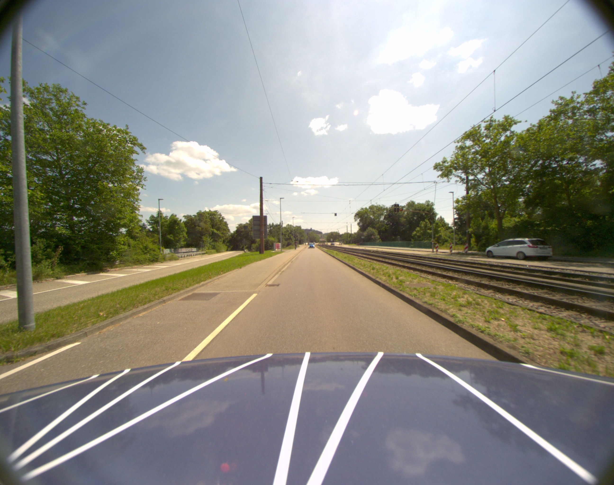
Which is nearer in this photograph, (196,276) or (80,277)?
(196,276)

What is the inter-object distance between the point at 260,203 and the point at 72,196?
18662 millimetres

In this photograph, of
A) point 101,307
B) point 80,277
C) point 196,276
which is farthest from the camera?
point 80,277

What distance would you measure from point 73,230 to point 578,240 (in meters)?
39.6

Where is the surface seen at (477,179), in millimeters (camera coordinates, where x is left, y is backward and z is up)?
(-19876, -25346, 7686)

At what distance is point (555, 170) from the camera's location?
18.6 m

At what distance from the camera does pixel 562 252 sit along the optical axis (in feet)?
59.8

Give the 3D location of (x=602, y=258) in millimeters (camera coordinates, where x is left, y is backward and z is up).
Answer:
(-20665, -15127, -963)

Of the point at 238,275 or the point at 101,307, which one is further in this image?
the point at 238,275

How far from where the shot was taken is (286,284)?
28.6 feet

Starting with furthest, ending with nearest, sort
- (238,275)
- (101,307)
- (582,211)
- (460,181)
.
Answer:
(460,181), (582,211), (238,275), (101,307)

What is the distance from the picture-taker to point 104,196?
16.8 meters

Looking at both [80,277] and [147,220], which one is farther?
[147,220]

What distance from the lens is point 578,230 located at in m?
17.5

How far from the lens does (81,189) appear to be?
1708cm

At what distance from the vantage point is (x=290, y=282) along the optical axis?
30.3ft

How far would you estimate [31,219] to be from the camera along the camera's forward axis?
1409 centimetres

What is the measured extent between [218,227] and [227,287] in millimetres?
67867

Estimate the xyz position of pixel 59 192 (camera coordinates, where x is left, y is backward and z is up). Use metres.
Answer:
(19.74, -17.08, 4.16)

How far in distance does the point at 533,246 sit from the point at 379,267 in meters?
13.6

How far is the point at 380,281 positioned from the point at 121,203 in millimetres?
20526

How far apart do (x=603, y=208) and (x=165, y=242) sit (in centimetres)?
4912

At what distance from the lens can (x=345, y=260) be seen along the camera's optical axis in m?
16.1
